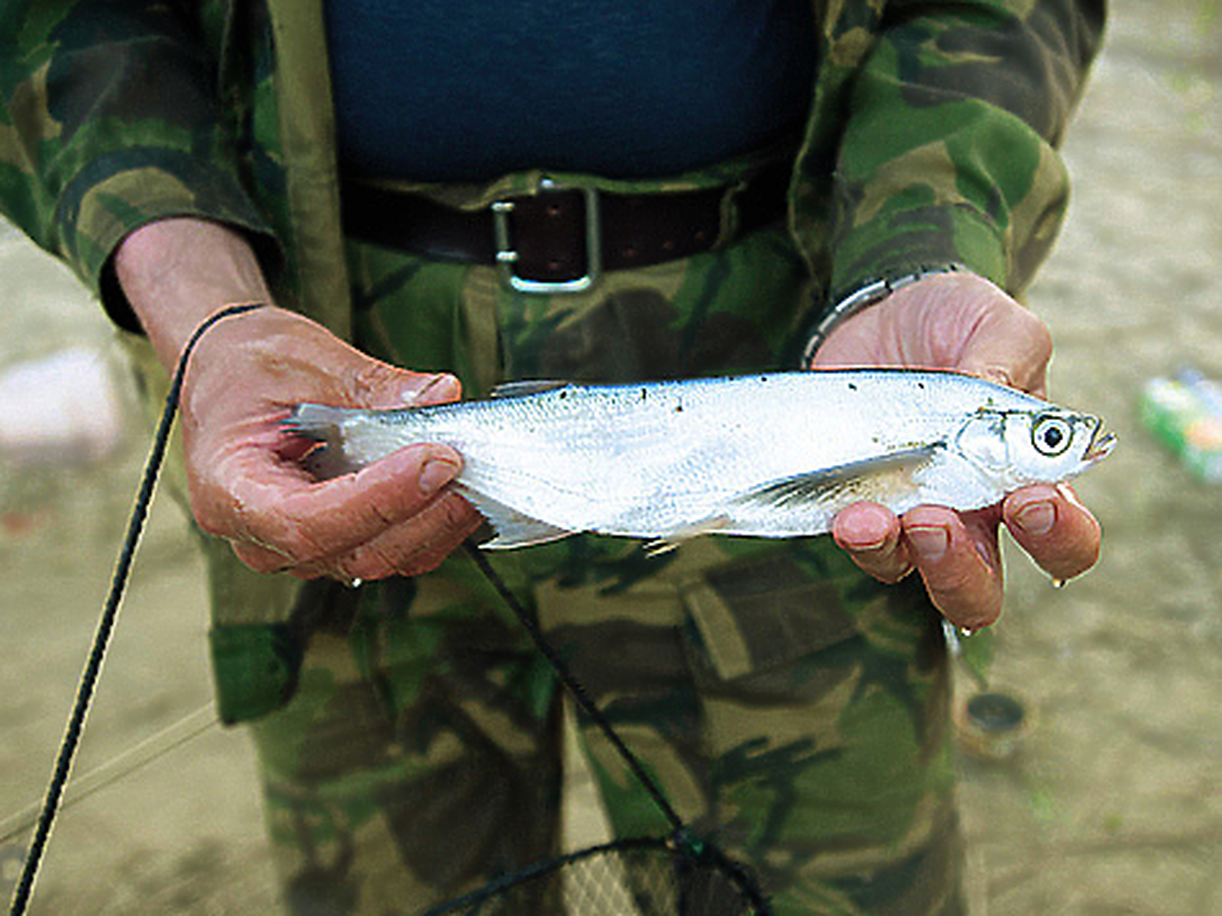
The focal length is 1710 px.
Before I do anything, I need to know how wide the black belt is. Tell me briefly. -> To fit around the black belt, the fingers should spread 4 cm.
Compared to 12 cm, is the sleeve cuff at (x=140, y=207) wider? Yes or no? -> No
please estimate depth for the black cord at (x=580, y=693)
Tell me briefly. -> The z-distance from the camera to the black cord at (x=580, y=693) is 74 cm.
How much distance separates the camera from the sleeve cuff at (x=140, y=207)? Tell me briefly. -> The distance from the camera to the sleeve cuff at (x=140, y=207) is 79 cm.
